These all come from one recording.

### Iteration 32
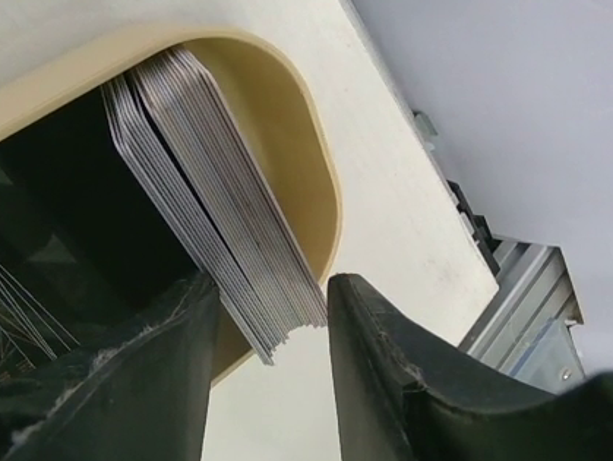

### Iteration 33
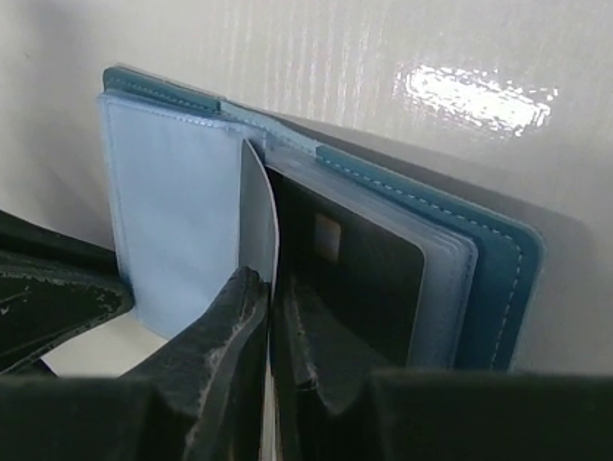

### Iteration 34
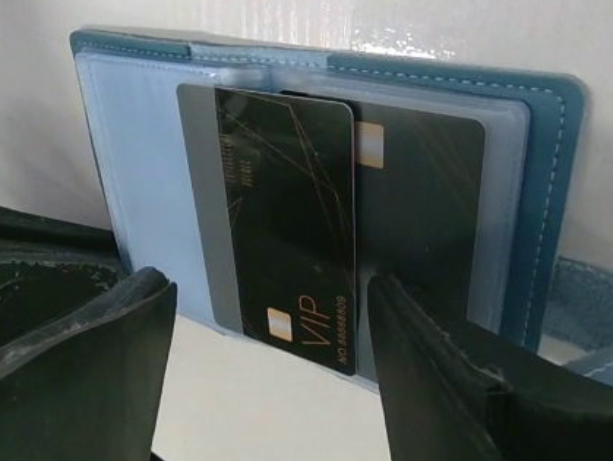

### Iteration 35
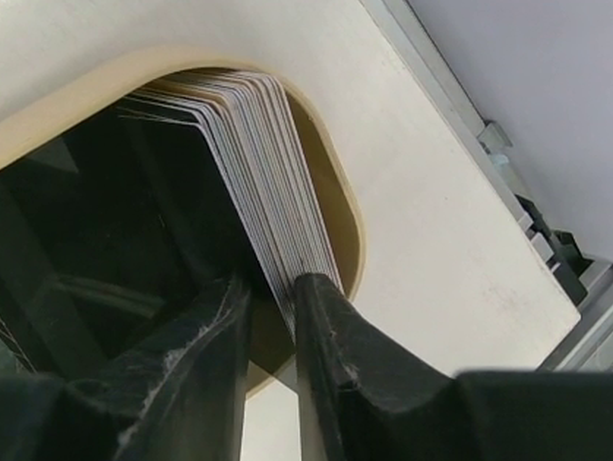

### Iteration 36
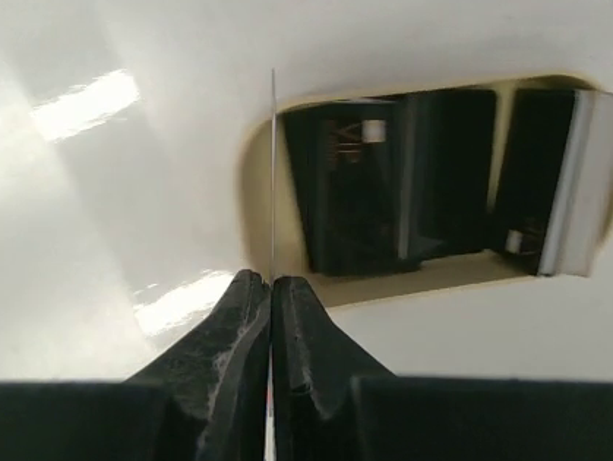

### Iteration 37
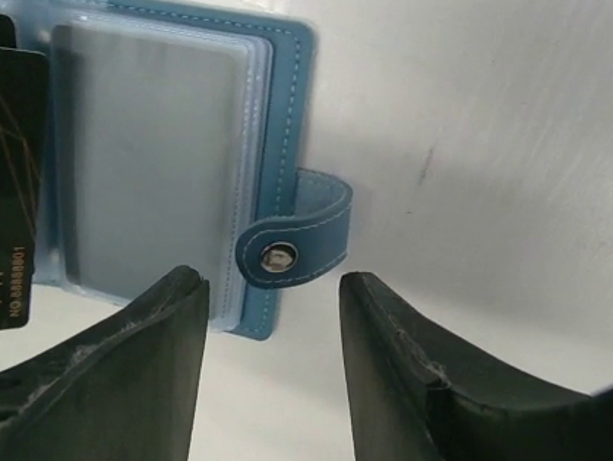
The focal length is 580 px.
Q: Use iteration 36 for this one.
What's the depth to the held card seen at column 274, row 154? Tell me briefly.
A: Its depth is about 29.5 cm.
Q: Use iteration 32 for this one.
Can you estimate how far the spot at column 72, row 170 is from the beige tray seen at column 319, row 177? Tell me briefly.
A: ~7.4 cm
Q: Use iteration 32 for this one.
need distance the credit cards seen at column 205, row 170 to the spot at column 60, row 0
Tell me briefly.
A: About 6.7 cm.
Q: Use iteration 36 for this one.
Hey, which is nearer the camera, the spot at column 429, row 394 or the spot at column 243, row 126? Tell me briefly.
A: the spot at column 429, row 394
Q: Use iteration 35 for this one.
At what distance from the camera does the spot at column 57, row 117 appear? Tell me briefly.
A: Approximately 13.3 cm.
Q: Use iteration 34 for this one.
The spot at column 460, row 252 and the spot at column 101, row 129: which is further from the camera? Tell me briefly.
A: My answer is the spot at column 101, row 129.
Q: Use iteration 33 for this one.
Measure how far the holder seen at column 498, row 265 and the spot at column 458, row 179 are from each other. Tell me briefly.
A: 2.1 cm
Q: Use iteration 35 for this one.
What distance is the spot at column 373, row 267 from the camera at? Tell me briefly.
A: Maybe 24.3 cm.
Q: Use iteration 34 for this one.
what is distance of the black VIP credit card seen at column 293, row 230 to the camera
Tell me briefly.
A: About 15.4 cm.
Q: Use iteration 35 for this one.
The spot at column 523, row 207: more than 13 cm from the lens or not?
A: yes
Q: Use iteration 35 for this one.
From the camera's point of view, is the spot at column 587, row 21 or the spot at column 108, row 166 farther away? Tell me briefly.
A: The spot at column 587, row 21 lies farther out.
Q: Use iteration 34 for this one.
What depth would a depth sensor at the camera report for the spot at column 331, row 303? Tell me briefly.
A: 15.9 cm.
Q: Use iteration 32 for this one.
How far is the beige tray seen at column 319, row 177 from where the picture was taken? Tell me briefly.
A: Close to 18.2 cm.
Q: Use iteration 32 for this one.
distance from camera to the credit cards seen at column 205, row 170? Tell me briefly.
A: That's 14.2 cm.
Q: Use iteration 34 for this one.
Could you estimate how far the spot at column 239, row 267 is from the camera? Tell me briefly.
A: Approximately 17.3 cm.
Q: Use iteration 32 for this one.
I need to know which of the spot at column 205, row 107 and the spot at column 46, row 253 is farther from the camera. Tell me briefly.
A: The spot at column 46, row 253 is further away.
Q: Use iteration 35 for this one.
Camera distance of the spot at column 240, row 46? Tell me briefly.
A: About 18.1 cm from the camera.
